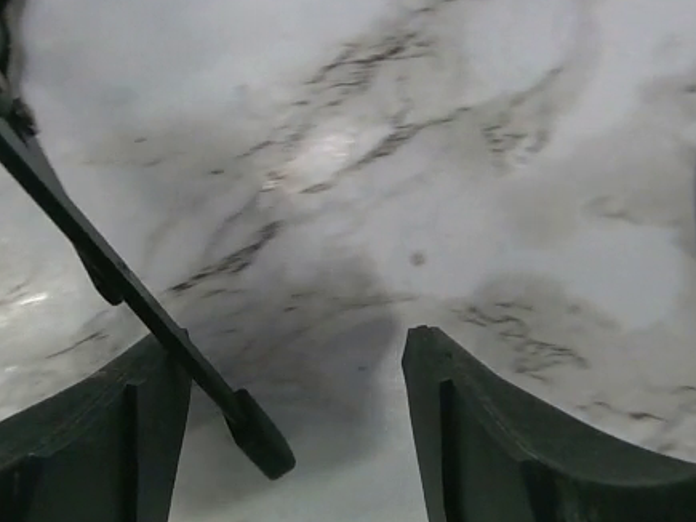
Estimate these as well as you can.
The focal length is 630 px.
The real-world distance between point (x=655, y=285) and point (x=165, y=98) is approximately 14.3 cm.
The distance between the lens and point (x=165, y=98) is 14.7 cm.
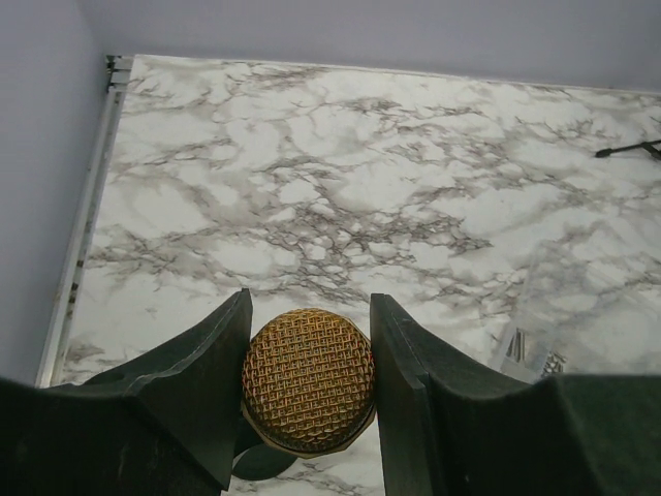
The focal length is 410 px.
The real-world distance between point (x=541, y=220) and point (x=18, y=321) is approximately 70.2 cm.
The distance between the lens and point (x=536, y=285) is 57.1 cm.
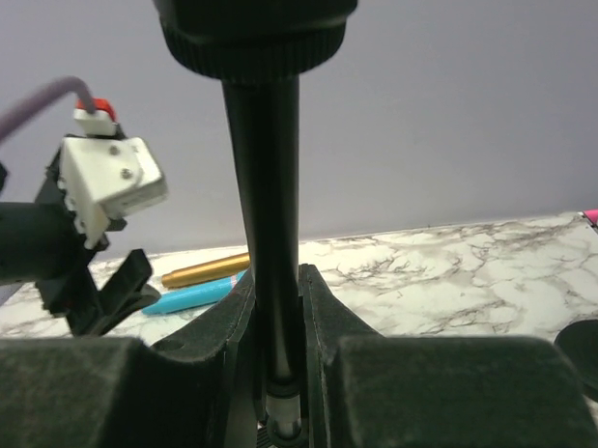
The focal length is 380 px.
The real-world distance between point (x=485, y=135) and point (x=272, y=14) is approximately 63.3 cm.
The distance between the lens and point (x=372, y=307) is 55.5 cm.
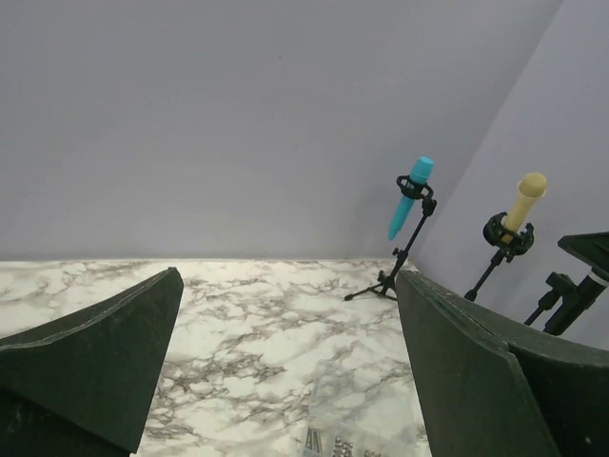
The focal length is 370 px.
The real-world distance between point (x=252, y=162) and point (x=327, y=417) is approximately 53.4 cm.
The distance between the lens and point (x=218, y=122) is 73.6 cm.
